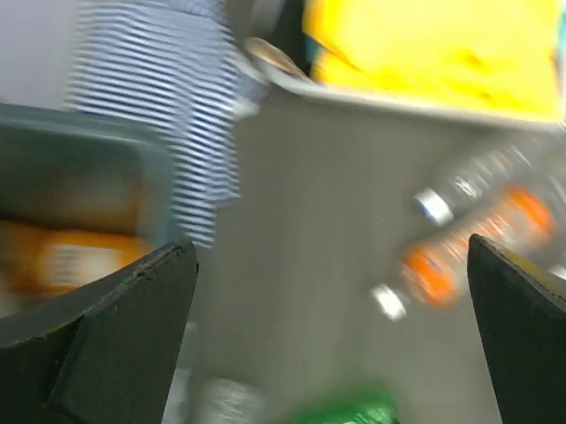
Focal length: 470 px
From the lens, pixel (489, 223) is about 0.492 m away.
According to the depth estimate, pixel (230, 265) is 0.540 m from the camera.
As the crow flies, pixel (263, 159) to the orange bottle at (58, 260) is 0.251 m.
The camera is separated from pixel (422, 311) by 0.532 m.
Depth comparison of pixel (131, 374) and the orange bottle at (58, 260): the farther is the orange bottle at (58, 260).
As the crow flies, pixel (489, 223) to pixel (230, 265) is 0.292 m.
